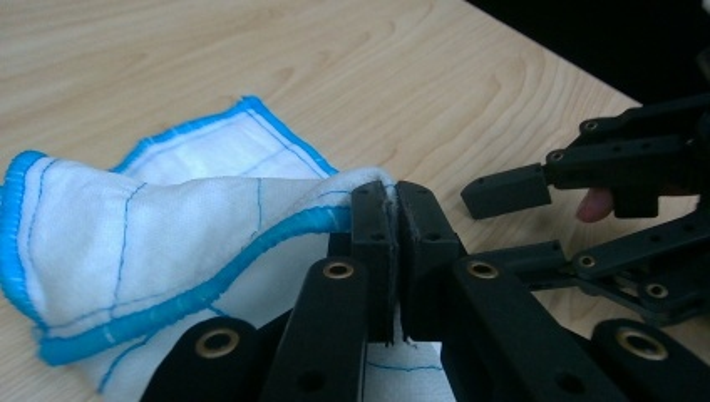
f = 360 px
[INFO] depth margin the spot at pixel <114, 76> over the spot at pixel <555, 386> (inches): 7
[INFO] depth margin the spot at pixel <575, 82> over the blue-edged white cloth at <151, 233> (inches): 7
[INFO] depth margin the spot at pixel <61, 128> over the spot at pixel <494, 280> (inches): 5
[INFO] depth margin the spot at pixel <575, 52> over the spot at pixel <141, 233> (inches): 9
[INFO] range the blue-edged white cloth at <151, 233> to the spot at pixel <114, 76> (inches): 5
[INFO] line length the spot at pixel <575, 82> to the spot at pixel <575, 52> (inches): 3
